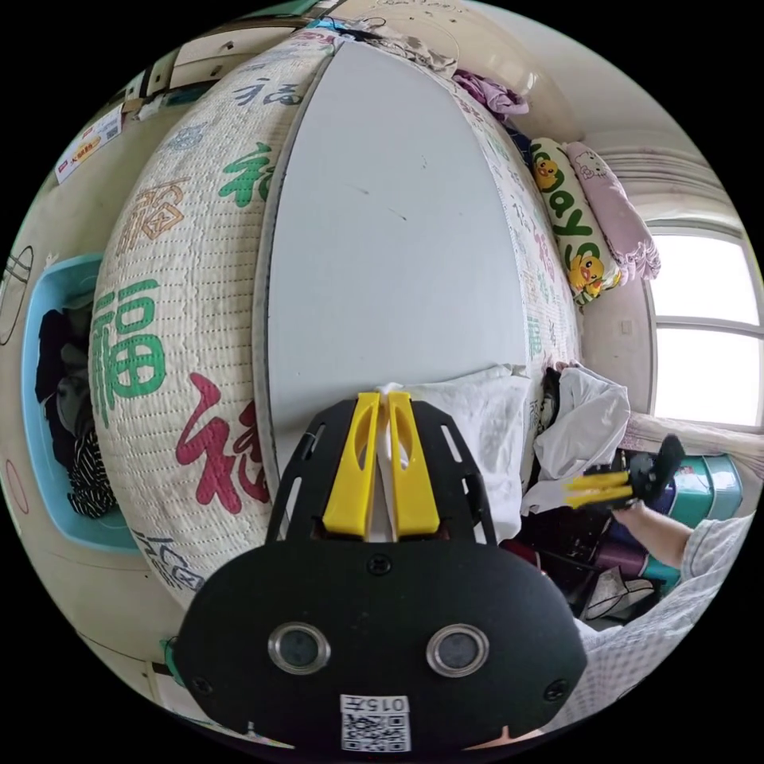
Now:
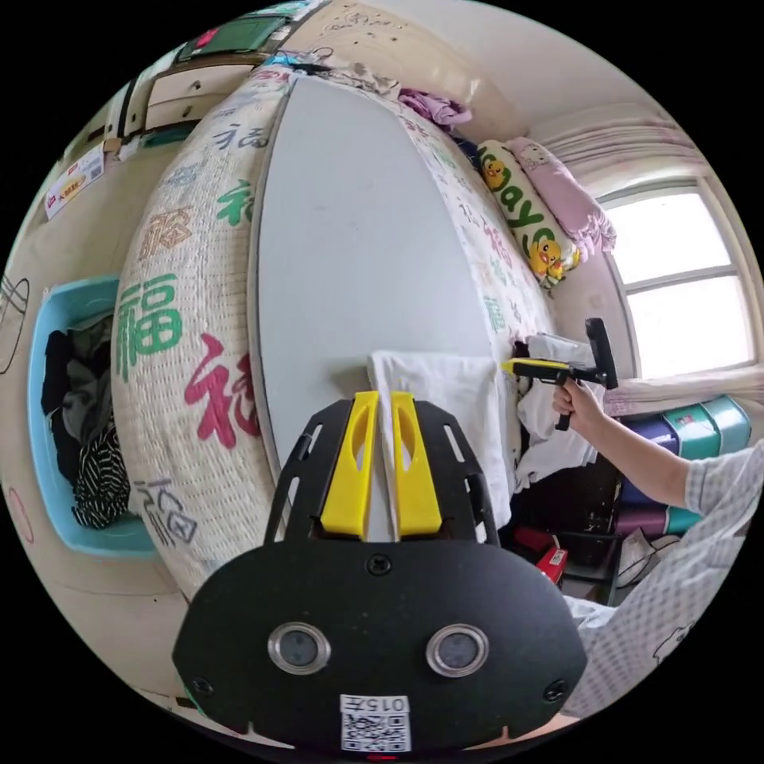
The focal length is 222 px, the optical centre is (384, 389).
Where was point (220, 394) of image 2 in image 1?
[219, 453]
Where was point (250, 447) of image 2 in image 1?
[257, 512]
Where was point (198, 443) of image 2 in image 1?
[198, 507]
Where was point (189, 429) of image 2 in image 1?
[185, 492]
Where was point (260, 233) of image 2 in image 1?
[277, 222]
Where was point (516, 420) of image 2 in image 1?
[532, 453]
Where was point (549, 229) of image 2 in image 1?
[595, 245]
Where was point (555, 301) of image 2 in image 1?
[585, 317]
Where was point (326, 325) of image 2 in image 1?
[358, 368]
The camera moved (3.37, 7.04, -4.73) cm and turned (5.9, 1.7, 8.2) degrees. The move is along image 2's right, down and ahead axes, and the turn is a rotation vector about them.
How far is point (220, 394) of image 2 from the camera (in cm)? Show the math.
In image 1: (219, 453)
Lens distortion: too large to triangulate
Depth by eye ≈ 16.6 cm
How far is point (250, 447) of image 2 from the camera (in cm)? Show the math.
In image 1: (257, 512)
Lens distortion: too large to triangulate
Depth by eye ≈ 17.5 cm
